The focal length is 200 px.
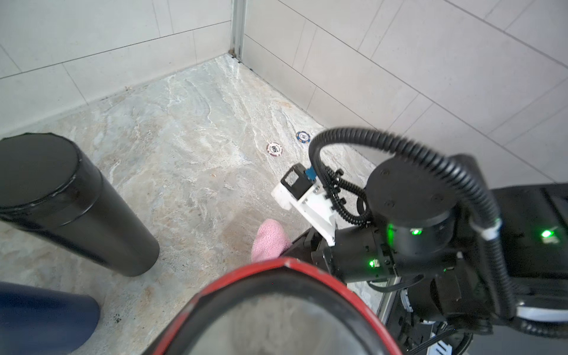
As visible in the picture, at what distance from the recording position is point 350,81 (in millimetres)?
509

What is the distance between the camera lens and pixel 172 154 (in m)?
0.417

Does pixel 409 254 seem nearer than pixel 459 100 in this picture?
Yes

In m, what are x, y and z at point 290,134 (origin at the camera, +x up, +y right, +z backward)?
(0.130, 0.038, -0.533)

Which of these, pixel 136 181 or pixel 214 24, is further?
pixel 214 24

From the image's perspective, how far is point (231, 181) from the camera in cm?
42.0

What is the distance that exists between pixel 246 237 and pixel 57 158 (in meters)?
0.273

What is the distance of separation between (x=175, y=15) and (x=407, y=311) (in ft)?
2.540

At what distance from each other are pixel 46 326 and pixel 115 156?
0.282m

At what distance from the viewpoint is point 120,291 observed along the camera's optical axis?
11.39 inches

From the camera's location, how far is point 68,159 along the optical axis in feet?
0.472

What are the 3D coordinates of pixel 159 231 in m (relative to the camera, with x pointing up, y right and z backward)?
(-0.072, -0.199, -0.341)

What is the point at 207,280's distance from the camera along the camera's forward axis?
321 mm

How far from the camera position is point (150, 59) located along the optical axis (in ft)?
1.615

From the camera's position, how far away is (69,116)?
0.404 meters

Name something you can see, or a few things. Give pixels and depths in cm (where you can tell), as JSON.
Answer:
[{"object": "black thermos", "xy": [70, 209], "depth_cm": 14.6}, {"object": "blue thermos", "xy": [40, 316]}, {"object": "pink cloth", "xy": [268, 240]}]

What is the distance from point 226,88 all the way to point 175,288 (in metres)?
0.480

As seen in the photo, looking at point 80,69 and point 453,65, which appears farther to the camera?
point 80,69
